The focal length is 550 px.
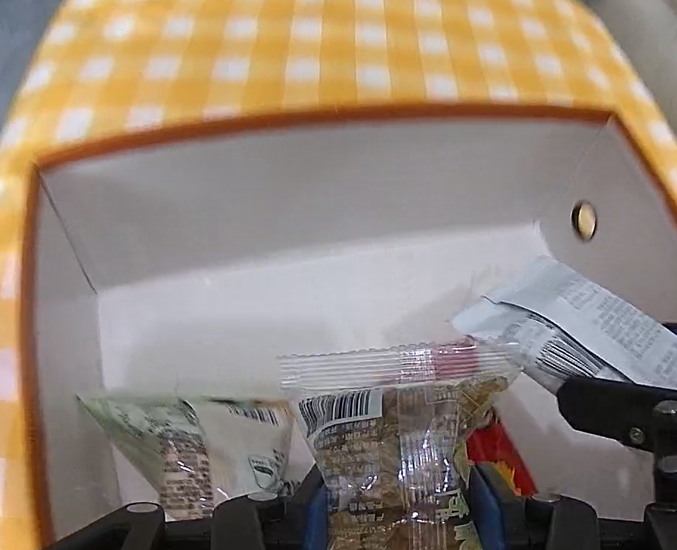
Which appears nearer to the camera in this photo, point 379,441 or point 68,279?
point 379,441

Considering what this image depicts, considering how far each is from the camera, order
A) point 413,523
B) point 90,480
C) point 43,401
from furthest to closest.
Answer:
point 90,480 → point 43,401 → point 413,523

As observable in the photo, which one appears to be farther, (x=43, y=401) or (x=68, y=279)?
(x=68, y=279)

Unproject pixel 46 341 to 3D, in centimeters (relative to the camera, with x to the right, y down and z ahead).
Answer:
(-11.4, 2.2, 19.0)

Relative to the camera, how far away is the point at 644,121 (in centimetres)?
45.4

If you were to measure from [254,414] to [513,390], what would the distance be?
6.06 inches

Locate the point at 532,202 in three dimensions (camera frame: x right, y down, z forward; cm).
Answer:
(12.2, -4.8, 33.4)

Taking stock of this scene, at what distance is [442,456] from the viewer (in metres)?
0.134

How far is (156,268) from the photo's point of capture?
29.4cm

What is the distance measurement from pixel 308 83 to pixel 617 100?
0.291 meters

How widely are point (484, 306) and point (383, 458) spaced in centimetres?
7.9

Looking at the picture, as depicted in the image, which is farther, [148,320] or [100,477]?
[148,320]

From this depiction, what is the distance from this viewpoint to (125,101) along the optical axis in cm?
37.6

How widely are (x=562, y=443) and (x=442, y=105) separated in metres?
0.194

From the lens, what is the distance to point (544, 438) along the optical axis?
0.926ft

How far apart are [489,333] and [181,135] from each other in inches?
5.74

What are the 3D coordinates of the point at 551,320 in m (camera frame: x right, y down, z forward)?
(0.072, 0.015, 0.177)

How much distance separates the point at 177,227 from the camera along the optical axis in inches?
10.61

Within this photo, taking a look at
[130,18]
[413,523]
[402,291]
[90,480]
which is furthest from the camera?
[130,18]

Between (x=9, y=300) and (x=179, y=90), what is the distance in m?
0.195

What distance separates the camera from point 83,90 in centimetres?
38.0

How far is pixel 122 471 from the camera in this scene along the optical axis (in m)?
0.235

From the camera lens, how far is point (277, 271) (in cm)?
31.6
